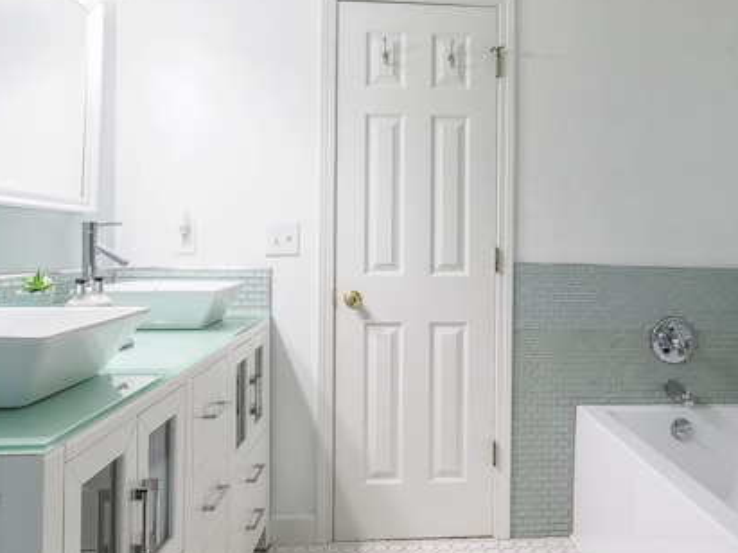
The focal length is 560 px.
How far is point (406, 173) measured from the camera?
82.7 inches

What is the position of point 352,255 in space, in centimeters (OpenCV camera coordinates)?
(-5, -8, 213)

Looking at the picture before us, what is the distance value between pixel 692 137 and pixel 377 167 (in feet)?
4.07

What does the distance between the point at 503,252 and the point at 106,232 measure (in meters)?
1.44

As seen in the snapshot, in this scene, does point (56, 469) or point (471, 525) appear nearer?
point (56, 469)

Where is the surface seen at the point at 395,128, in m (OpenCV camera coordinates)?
(0.11, -0.56, 2.10)

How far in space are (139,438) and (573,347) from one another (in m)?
1.58

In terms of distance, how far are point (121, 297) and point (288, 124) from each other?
32.9 inches

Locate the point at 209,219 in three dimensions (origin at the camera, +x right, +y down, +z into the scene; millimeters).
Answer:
(-576, -214, 2149)

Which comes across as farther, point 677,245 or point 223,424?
point 677,245

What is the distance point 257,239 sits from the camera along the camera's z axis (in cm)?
214

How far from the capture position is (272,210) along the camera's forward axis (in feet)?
7.01

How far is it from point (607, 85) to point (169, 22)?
165 cm

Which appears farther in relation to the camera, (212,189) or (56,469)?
(212,189)

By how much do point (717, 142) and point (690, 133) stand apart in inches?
4.6

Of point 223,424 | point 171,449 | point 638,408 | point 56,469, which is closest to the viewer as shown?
point 56,469

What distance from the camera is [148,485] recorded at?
1088 mm

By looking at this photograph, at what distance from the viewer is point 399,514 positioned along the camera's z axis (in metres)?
2.19

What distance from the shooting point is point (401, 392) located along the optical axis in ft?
7.09

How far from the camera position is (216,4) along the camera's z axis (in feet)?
6.86

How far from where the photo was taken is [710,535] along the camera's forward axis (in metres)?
1.22

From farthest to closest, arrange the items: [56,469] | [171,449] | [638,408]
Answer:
[638,408]
[171,449]
[56,469]

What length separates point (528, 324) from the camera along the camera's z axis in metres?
2.12
